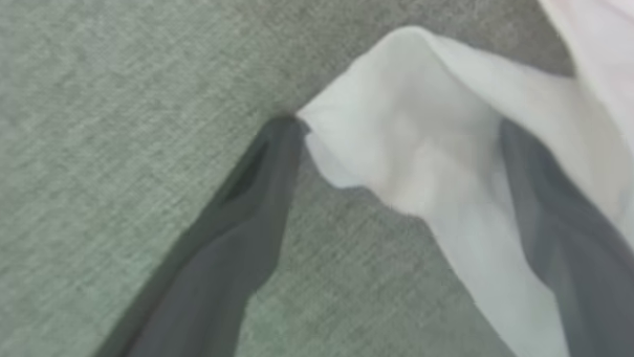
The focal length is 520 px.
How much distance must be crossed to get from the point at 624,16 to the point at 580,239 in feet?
0.135

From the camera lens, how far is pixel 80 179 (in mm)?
105

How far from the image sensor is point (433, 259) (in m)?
0.100

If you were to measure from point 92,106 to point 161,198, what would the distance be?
0.82 inches

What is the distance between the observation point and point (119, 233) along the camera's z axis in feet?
0.352

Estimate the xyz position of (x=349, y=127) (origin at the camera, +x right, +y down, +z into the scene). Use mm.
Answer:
(6, -9, 93)

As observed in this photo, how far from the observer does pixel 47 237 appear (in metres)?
0.110

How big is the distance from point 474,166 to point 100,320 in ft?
0.257

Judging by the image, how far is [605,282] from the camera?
6.4 centimetres

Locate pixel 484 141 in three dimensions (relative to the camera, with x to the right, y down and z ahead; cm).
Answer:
(3.1, -0.6, 9.3)

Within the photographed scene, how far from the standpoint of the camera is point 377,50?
88mm

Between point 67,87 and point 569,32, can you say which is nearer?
point 569,32

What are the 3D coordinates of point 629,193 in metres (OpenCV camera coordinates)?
(0.056, 0.004, 0.086)

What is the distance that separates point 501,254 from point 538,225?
20 millimetres

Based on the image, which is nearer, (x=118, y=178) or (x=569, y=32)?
(x=569, y=32)

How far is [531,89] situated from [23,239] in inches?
3.92

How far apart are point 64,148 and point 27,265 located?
25mm

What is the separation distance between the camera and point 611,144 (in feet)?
0.276

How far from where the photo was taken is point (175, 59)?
0.095 metres

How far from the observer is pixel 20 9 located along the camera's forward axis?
0.098 metres
